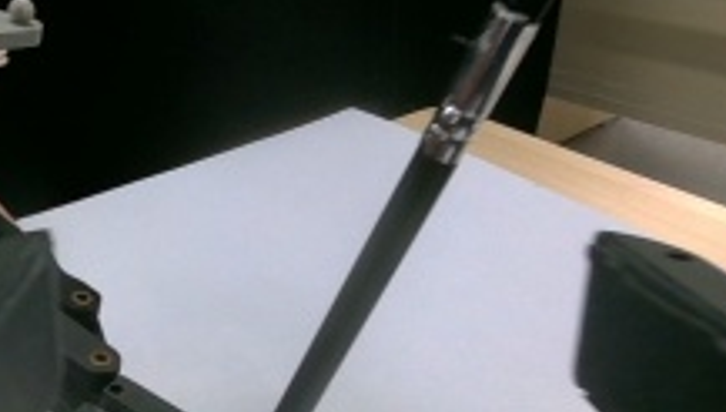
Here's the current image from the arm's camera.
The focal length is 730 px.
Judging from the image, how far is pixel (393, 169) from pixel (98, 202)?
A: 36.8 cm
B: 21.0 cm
B: 21.0 cm
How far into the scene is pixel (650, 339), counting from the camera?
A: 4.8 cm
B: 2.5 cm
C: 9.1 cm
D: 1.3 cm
C: 9.1 cm
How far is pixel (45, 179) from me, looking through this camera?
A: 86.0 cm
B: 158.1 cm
A: 86.0 cm
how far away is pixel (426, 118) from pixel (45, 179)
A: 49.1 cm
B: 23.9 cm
A: 49.1 cm
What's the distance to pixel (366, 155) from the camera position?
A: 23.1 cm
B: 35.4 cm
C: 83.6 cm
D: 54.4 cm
D: 54.4 cm
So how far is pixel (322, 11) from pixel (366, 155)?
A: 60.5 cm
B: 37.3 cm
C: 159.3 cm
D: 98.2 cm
A: 60.5 cm
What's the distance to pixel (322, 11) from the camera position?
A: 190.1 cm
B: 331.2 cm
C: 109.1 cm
C: 109.1 cm
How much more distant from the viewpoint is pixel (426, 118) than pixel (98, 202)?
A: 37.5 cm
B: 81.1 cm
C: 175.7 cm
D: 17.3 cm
D: 17.3 cm
